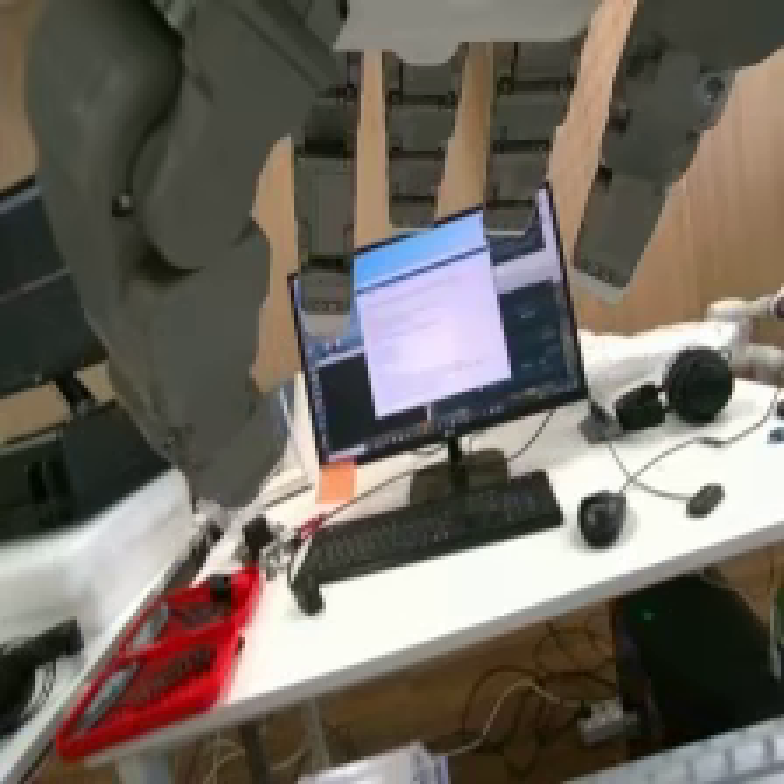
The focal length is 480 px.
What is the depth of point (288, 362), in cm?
267.5
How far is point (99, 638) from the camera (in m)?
0.846
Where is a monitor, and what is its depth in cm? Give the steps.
Position in the image: (453, 330)
Edge pixels: (307, 372), (568, 291)
Size in the image = sqrt((568 - 307)^2 + (372 - 291)^2) = 273 px
True size: about 52.9 cm
Distance = focal length * true size / size in the image = 480 * 52.9 / 273 = 93.0 cm
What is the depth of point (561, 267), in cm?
91.5
